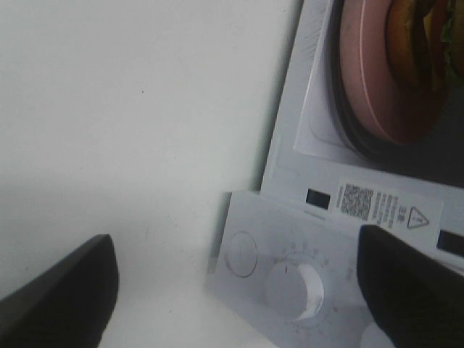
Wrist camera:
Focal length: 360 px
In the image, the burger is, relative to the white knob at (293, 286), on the right.
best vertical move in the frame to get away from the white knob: up
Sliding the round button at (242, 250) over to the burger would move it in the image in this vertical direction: up.
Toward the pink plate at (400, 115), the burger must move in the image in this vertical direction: down.
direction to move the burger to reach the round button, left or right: left
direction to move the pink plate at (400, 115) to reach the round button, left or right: left
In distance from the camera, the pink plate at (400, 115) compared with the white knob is farther.
